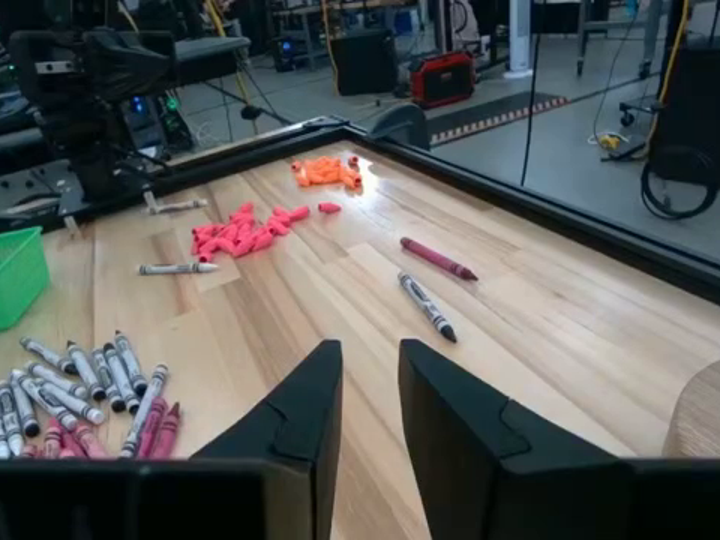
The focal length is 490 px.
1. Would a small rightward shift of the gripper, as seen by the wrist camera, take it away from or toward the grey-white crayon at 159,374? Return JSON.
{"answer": "away from"}
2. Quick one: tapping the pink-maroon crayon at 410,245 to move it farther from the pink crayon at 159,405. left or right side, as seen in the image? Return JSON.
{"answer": "left"}
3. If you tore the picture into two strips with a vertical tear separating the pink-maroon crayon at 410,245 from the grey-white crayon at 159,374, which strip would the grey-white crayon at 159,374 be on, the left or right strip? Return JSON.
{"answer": "left"}
